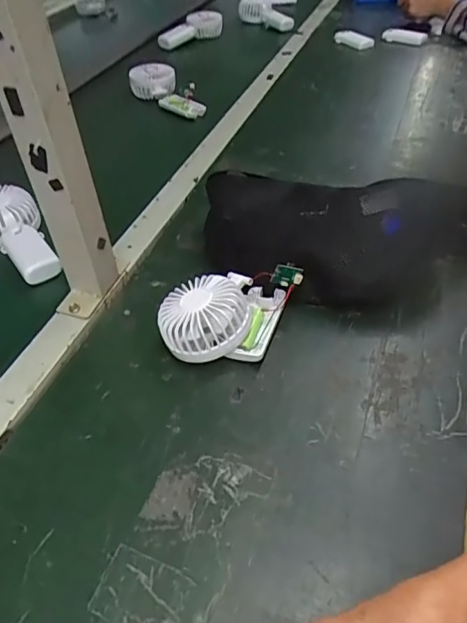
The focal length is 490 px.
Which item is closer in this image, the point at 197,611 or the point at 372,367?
the point at 197,611

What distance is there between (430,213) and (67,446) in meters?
0.443

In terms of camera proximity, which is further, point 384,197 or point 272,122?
point 272,122

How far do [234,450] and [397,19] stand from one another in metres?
1.207

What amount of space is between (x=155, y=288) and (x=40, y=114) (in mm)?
217

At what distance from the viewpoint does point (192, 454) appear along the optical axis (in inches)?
16.03

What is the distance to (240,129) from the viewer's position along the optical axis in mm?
811

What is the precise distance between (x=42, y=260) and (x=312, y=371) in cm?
32.9

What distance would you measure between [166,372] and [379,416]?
19.7 cm

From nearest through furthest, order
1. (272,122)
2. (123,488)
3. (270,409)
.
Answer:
1. (123,488)
2. (270,409)
3. (272,122)

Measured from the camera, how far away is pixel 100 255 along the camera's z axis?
512 millimetres

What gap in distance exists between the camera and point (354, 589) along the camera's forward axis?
0.328m

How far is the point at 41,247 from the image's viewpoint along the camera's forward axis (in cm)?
57.7

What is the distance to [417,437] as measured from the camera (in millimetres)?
399

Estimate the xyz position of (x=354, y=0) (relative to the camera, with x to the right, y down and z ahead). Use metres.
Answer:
(0.353, -0.908, 1.438)

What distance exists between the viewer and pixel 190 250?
1.966ft

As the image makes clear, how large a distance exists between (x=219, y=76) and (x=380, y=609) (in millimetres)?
1234

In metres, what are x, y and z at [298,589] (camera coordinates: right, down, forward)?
(0.044, 0.187, 0.330)

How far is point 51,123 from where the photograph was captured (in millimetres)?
414

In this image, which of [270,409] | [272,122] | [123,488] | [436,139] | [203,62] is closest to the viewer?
[123,488]

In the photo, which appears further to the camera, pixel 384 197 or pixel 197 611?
pixel 384 197

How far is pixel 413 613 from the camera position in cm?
25.3

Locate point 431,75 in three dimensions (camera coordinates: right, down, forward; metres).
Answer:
(0.408, -0.484, 1.010)
